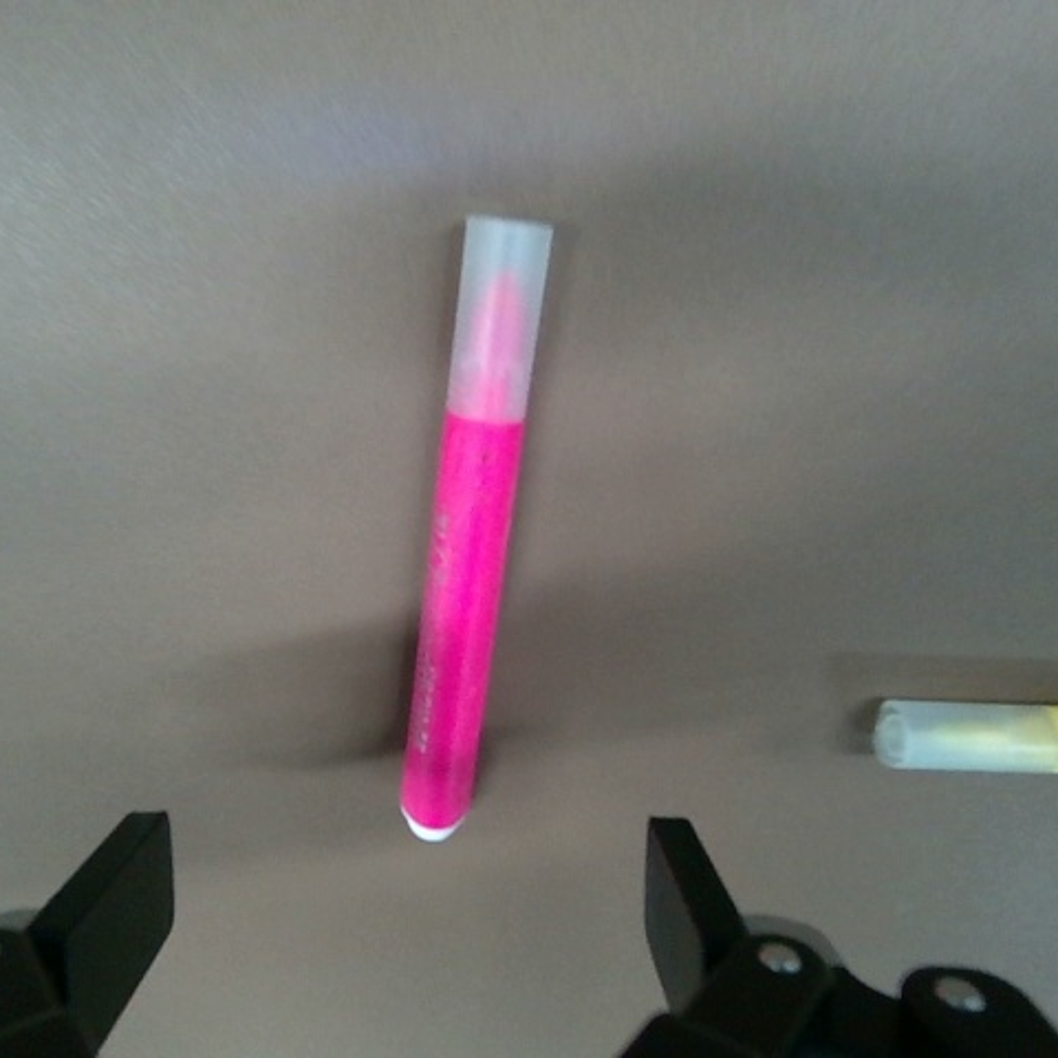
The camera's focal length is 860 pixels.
Prompt: With the pink pen at column 474, row 627 as reference, answer right or left: where is the yellow pen at column 1032, row 739 in the image?
Response: right

Prompt: Is the width of the pink pen at column 474, row 627 under 30 mm? (yes/no)
Response: yes

